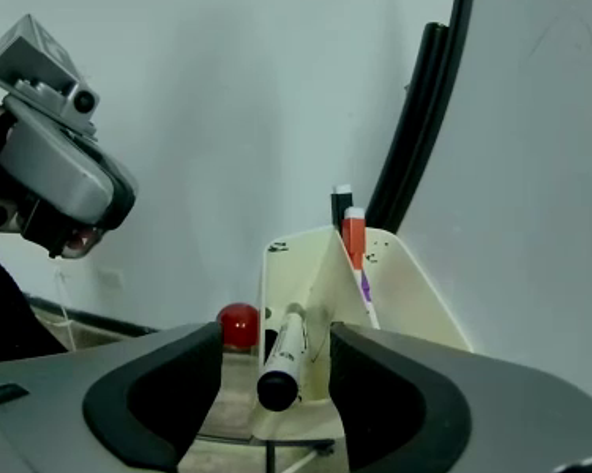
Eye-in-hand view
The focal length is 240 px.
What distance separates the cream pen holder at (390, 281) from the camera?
18.1 centimetres
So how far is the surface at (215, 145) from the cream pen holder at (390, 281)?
49.3 centimetres
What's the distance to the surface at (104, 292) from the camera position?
71.6 centimetres
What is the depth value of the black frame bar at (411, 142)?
16.4 centimetres
